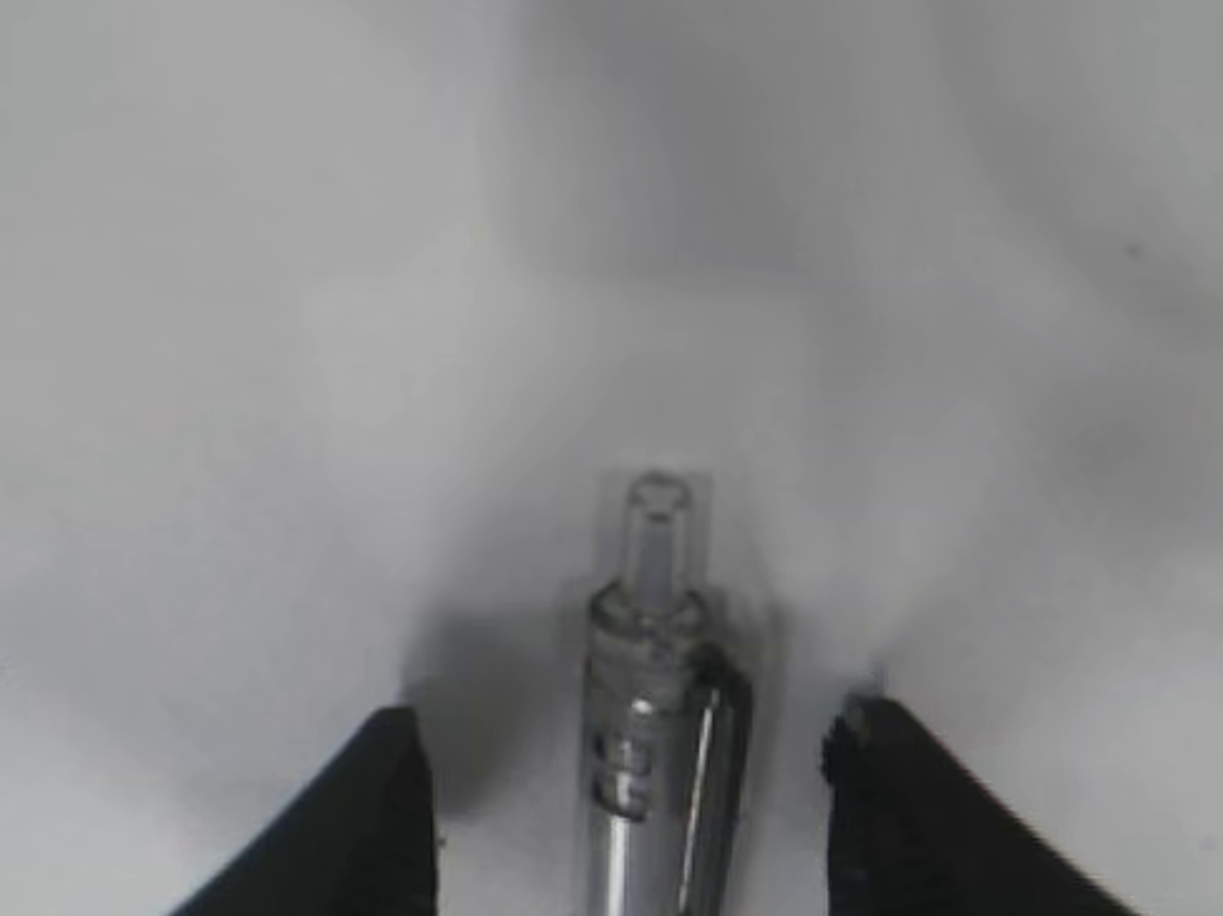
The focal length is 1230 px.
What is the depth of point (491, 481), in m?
0.11
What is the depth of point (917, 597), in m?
0.12
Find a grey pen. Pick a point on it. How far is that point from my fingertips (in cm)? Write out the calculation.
Where the fingertips would meet: at (624, 739), depth ≈ 12.1 cm
Grey pen: at (645, 793), depth ≈ 11.3 cm
Forward = object depth - fingertip depth = 11.3 - 12.1 = -0.8 cm
Right of the fingertips ≈ 0.2 cm
Down from the fingertips ≈ 0.3 cm
Total distance = sqrt(forward^2 + right^2 + down^2) = sqrt((-0.8)^2 + 0.2^2 + 0.3^2) = 0.9 cm
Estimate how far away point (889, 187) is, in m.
0.10
